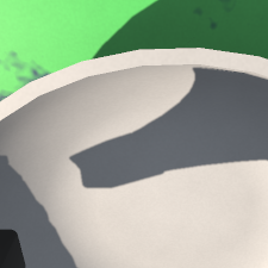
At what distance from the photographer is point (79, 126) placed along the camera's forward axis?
0.107 meters

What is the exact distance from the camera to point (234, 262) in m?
0.135

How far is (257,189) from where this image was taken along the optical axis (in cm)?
12.0

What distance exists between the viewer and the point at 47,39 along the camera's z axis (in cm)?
10.7

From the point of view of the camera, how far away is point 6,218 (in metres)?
0.117

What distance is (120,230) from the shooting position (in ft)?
0.432

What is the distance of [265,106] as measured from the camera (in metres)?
0.096
